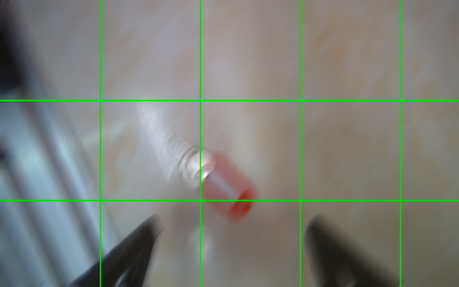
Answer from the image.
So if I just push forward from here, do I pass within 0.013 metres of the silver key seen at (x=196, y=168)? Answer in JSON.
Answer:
{"estimate": false}
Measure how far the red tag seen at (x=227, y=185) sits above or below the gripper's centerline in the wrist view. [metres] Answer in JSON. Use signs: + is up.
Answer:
{"up_m": 0.003}
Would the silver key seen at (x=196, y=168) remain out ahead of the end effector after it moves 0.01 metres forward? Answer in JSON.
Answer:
{"estimate": true}
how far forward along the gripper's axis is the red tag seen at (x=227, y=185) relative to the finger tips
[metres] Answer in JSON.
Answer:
{"estimate_m": 0.029}
